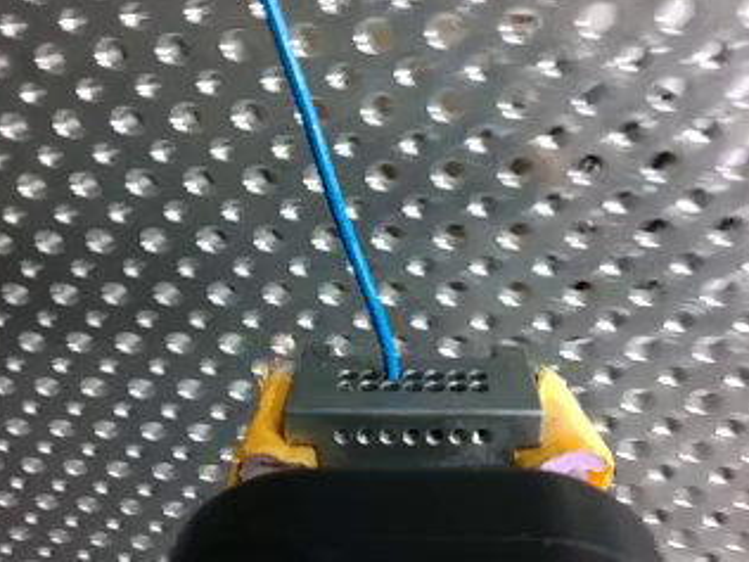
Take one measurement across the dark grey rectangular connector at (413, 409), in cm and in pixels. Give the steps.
True size ≈ 4.0 cm
Edge pixels: (287, 409), (541, 409)
Apparent size = 541 - 287 = 254 px
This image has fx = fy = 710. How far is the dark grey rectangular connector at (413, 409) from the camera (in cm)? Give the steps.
Distance = focal length × true size / apparent size = 710 × 4.0 / 254 = 11.2 cm
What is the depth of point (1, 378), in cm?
28.6
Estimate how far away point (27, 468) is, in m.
0.30
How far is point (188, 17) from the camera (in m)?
0.21
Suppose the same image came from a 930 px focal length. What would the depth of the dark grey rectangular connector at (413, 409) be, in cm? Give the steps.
Distance = focal length × true size / apparent size = 930 × 4.0 / 254 = 14.6 cm
